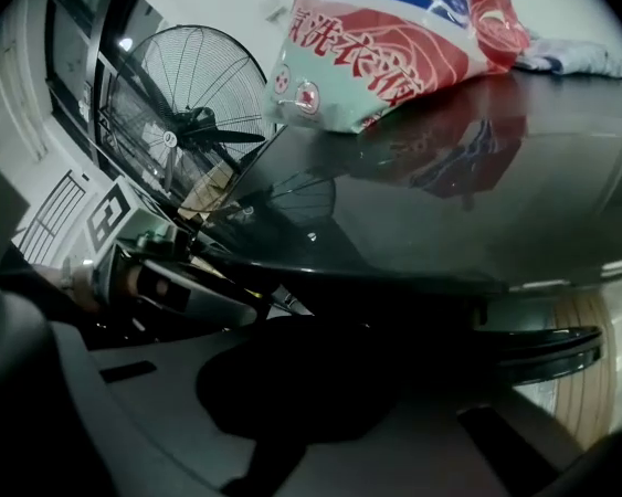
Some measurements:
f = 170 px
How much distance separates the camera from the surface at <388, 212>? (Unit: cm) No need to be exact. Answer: ~7 cm
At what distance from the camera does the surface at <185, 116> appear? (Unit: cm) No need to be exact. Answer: ~42 cm
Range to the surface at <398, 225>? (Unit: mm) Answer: ~60 mm
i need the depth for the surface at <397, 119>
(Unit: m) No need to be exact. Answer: ~0.08 m
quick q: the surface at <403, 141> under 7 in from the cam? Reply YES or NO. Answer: YES
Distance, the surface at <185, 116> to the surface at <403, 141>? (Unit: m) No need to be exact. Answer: ~0.76 m
